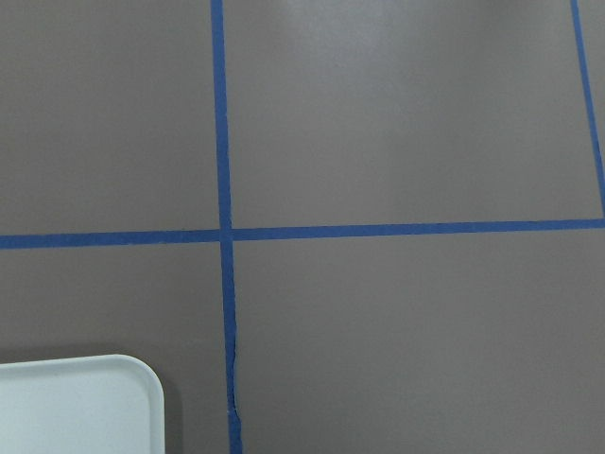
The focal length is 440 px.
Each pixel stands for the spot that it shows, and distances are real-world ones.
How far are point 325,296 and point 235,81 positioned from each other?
0.647 feet

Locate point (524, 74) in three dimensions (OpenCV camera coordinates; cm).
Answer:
(23.1, -16.2, 45.7)

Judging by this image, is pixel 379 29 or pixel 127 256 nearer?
pixel 127 256

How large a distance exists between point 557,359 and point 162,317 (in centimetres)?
37.0

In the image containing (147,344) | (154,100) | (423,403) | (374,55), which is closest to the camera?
(147,344)

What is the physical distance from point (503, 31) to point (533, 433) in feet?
1.31

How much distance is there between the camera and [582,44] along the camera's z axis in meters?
0.48

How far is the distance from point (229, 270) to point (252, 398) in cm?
10.2

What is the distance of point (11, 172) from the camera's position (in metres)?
0.32

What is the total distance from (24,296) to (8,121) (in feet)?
0.42

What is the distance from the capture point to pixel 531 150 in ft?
1.47

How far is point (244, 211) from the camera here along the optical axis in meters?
0.36

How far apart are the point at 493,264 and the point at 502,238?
0.03 meters

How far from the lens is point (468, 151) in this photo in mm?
427

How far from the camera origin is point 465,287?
408mm

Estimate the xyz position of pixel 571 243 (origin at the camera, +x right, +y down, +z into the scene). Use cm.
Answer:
(27.4, 1.4, 44.7)

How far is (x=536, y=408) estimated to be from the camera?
412 mm

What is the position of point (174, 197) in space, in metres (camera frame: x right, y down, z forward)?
(-0.102, -0.026, 0.348)

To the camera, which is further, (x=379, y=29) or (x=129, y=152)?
(x=379, y=29)

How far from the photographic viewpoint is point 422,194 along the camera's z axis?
40.8 centimetres

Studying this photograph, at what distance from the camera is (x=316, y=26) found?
399mm

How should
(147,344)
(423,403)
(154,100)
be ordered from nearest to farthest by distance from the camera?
(147,344) → (154,100) → (423,403)
